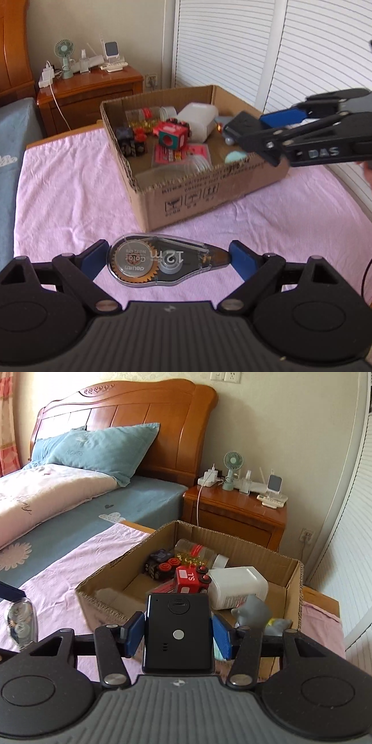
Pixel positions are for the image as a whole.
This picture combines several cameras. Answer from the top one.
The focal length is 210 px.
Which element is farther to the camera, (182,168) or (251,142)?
(182,168)

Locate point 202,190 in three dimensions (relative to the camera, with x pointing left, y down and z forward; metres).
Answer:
(-0.018, 0.005, 0.240)

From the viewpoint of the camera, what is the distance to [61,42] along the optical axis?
0.702m

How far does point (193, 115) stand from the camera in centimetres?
34.8

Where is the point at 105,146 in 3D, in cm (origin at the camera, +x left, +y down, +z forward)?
(14.4, -7.2, 36.2)

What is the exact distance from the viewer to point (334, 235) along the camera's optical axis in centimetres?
27.1

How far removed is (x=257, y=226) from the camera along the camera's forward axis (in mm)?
274

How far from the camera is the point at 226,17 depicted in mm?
695

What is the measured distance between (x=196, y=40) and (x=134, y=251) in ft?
3.777

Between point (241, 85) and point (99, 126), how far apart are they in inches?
25.78

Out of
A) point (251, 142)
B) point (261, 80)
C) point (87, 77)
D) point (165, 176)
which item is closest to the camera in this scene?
point (251, 142)

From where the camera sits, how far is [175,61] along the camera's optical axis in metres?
1.195

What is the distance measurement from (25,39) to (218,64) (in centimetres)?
92.6

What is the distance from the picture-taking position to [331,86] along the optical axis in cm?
44.5

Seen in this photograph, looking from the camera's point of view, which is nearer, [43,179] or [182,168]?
[182,168]

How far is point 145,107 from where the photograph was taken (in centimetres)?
39.4

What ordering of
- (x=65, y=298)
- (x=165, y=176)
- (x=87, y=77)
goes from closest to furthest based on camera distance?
(x=65, y=298), (x=165, y=176), (x=87, y=77)

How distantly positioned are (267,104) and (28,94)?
3.406ft

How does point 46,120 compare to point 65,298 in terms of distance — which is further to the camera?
point 46,120

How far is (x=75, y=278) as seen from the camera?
6.9cm

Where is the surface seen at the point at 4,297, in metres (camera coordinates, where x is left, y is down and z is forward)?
(0.058, 0.036, 0.043)

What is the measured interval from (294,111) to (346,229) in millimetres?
225

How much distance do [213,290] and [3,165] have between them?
0.605 m
